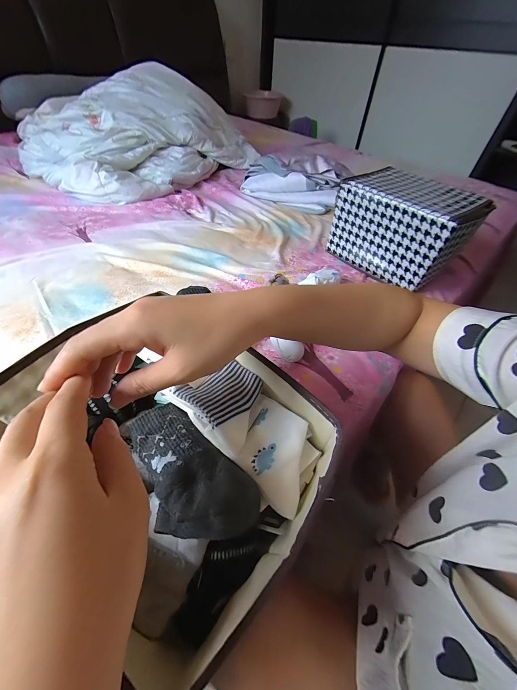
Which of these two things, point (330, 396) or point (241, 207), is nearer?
point (330, 396)

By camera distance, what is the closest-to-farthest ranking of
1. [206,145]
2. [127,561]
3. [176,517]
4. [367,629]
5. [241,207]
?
[127,561] < [176,517] < [367,629] < [241,207] < [206,145]

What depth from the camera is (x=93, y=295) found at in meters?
0.550

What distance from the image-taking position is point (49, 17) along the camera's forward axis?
1297mm

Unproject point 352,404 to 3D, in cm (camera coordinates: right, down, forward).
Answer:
(15.1, 9.5, 42.4)

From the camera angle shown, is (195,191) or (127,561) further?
(195,191)

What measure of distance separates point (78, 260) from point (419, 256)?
776mm

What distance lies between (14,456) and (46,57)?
2.271 m

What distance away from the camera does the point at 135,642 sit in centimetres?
18.1

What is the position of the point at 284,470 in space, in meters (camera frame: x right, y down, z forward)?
(0.022, 0.109, 0.231)

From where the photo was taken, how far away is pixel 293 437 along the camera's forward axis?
24.4cm

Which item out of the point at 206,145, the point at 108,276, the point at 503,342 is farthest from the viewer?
the point at 206,145

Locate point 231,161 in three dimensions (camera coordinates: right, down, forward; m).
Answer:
(-0.114, -0.785, 1.136)

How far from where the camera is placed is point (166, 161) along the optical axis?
966 mm

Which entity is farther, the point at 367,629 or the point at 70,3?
the point at 70,3

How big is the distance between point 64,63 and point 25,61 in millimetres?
183

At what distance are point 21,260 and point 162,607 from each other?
0.759m

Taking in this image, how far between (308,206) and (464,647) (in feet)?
3.217

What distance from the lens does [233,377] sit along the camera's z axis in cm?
27.7

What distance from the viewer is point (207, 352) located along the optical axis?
0.578ft

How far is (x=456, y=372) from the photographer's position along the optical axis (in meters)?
0.259

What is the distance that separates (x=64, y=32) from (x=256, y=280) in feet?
6.269

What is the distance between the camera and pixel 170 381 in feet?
0.580
